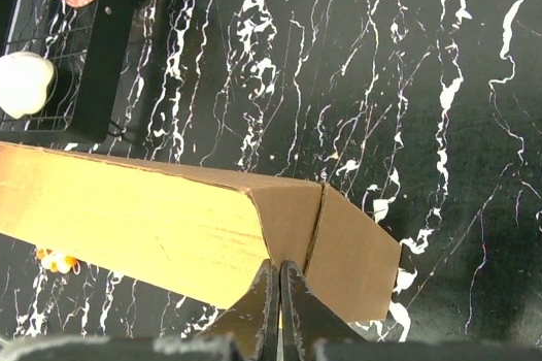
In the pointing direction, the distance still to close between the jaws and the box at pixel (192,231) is 1.5 inches.
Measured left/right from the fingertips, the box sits 1.7 inches left.
